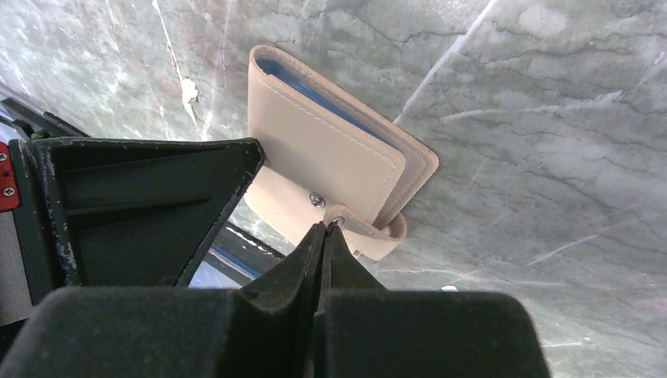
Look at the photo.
[request] Estimate the distance from the camera to the spot at pixel (x=303, y=201).
[reply] In camera coordinates, the spot at pixel (x=303, y=201) has a depth of 16.6cm.
[request] Measure the spot at pixel (x=389, y=50) to the spot at pixel (x=620, y=105), straight line.
[reply] The direct distance between the spot at pixel (x=389, y=50) and the spot at pixel (x=620, y=105) works out to 6.4cm.
[request] How far off is the spot at pixel (x=620, y=105) from whoever took this picture?
[reply] Along the camera's viewing axis, the spot at pixel (x=620, y=105) is 8.5cm out.
[request] Based on this photo, what's the distance between the spot at pixel (x=374, y=73) and the spot at pixel (x=485, y=44)?
[reply] Between the spot at pixel (x=374, y=73) and the spot at pixel (x=485, y=44), the distance is 3.7cm.
[request] Who is nearer to the camera, the spot at pixel (x=374, y=73) or the spot at pixel (x=146, y=33)?
[reply] Between the spot at pixel (x=374, y=73) and the spot at pixel (x=146, y=33), the one closer to the camera is the spot at pixel (x=374, y=73).
[request] how far away is the spot at pixel (x=485, y=44) from the camera in this shot
[reply] Along the camera's viewing axis, the spot at pixel (x=485, y=44) is 9.2cm out.
[request] Am I right that the spot at pixel (x=389, y=50) is closer to the camera than the spot at pixel (x=255, y=22), or not? Yes or no?
[reply] yes
